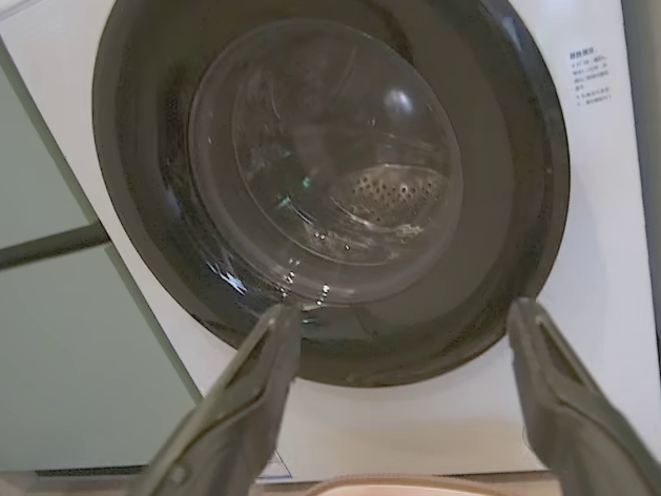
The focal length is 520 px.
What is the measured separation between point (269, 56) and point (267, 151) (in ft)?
0.343

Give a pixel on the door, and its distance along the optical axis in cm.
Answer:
(330, 138), 54.6 cm

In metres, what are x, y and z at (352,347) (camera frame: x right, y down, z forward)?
(0.027, 0.115, 0.596)

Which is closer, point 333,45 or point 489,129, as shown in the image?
point 489,129

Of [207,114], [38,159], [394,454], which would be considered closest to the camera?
[207,114]

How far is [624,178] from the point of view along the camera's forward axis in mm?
441

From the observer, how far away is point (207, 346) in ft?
2.338

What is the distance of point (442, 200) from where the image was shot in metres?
0.530

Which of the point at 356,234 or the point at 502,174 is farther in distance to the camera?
the point at 356,234

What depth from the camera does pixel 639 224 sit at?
456 mm

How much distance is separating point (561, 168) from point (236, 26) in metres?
0.325

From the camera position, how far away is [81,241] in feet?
2.285

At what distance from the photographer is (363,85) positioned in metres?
0.501

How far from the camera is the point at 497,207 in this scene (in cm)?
46.4

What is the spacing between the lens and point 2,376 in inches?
35.13

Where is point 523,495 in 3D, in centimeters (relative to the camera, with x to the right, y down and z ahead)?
(25.9, 33.4, 66.5)

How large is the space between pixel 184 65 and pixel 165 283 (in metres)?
0.251

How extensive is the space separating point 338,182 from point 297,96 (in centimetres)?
10.1
